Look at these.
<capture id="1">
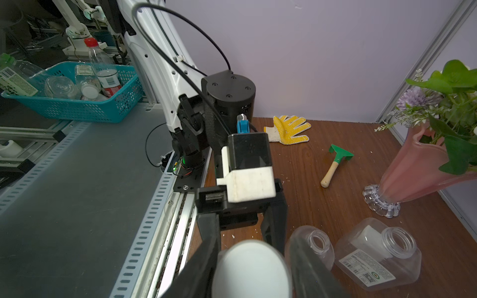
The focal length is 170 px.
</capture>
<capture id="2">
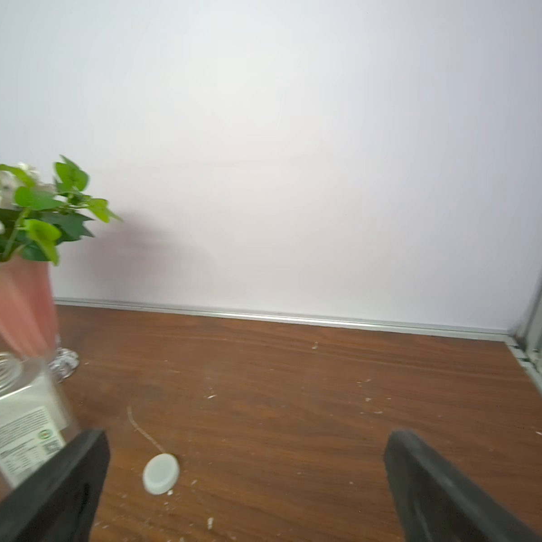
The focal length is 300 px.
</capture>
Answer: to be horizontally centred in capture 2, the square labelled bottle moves right.
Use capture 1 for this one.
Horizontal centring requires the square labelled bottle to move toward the left.
